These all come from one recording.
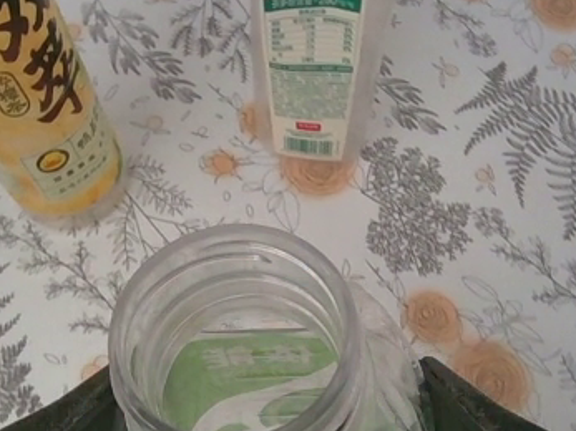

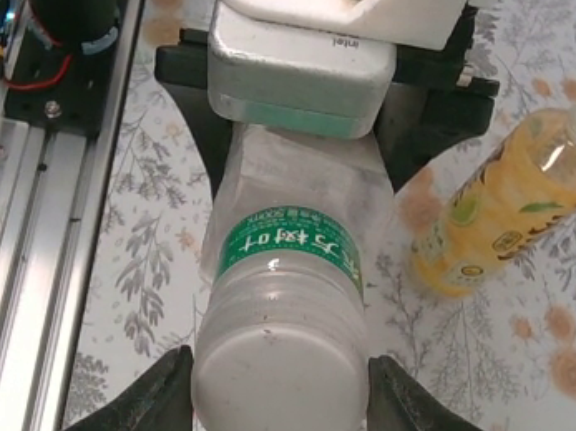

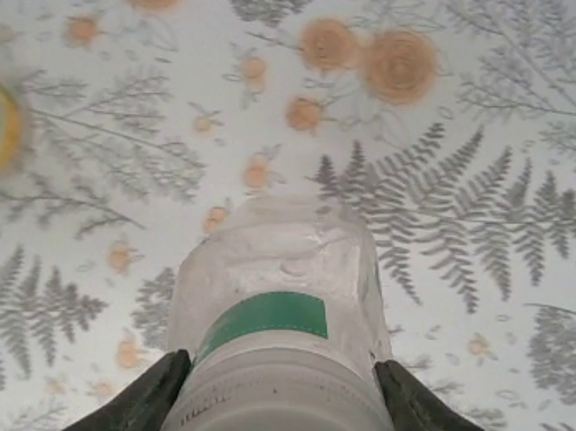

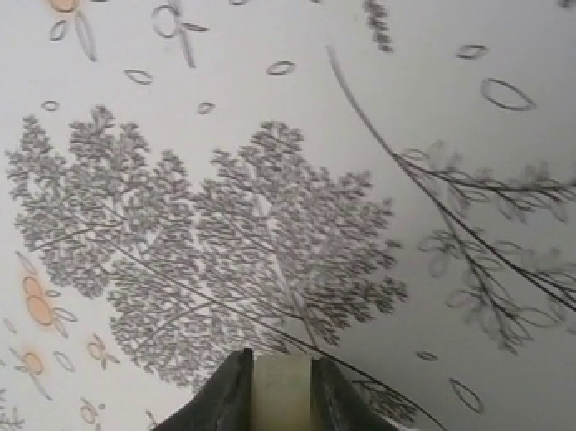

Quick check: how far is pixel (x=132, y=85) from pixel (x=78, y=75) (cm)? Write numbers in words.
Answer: two centimetres
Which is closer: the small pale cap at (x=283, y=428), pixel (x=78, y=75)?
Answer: the small pale cap at (x=283, y=428)
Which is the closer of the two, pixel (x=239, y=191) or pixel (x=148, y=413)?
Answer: pixel (x=239, y=191)
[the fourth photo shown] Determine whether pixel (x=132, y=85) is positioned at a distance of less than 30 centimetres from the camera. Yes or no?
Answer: yes
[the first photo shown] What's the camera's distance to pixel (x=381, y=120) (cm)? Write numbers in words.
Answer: thirty-eight centimetres
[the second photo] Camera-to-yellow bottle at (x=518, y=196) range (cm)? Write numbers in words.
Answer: thirty-nine centimetres
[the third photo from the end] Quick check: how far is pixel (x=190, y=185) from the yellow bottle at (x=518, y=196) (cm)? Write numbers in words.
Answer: twenty-four centimetres
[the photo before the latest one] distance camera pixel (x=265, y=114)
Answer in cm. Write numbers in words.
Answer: thirty-seven centimetres
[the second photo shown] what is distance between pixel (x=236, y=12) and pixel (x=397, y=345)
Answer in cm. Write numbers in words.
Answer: thirty-eight centimetres
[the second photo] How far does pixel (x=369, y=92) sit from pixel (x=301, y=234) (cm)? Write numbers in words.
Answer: four centimetres
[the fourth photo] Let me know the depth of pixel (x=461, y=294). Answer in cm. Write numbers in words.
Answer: twelve centimetres
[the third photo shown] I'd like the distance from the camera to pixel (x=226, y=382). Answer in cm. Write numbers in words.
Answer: ten centimetres
